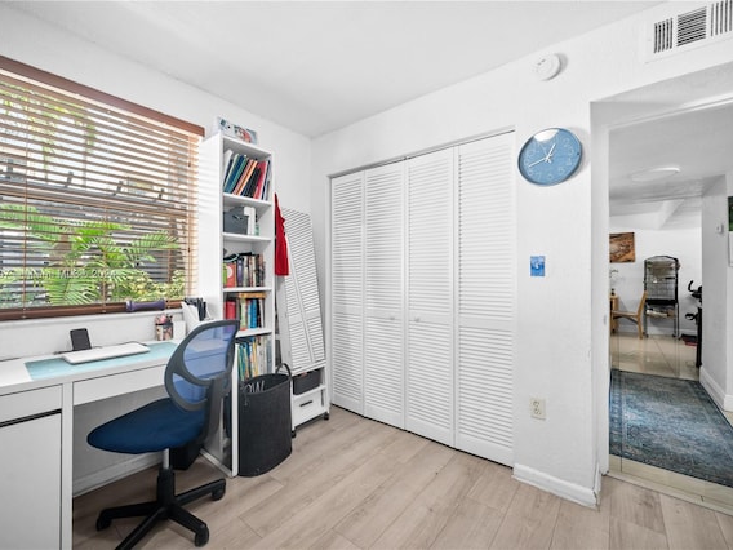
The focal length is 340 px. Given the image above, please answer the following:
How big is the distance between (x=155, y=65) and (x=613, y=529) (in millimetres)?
3746

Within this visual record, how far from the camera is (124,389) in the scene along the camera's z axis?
5.19ft

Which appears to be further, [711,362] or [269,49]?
[711,362]

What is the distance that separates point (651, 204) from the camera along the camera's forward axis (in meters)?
5.09

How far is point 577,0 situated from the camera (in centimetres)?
168

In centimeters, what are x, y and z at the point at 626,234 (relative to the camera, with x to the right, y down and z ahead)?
(566, -88, 739)

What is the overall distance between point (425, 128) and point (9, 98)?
8.03 feet

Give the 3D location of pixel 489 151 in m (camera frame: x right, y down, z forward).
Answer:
(0.84, -0.83, 2.30)

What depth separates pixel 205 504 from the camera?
1.85 m

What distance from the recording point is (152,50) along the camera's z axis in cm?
206

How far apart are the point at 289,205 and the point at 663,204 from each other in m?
5.71

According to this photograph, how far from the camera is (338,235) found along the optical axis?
3.16 m

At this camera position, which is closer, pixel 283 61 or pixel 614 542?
pixel 614 542

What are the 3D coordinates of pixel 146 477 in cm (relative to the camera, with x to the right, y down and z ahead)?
(-138, 127, 211)

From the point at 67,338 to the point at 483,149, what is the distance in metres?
2.78

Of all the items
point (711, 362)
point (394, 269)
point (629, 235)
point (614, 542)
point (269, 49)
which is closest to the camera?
point (614, 542)

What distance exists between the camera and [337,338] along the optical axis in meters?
3.19

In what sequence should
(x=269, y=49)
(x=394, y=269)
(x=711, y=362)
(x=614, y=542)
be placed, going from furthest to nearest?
(x=711, y=362) → (x=394, y=269) → (x=269, y=49) → (x=614, y=542)

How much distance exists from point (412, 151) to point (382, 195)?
1.39ft

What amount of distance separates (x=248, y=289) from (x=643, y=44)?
2.64m

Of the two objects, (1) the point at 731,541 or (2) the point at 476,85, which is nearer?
(1) the point at 731,541

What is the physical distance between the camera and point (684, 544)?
1.59 metres

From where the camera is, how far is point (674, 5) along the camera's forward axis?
166cm
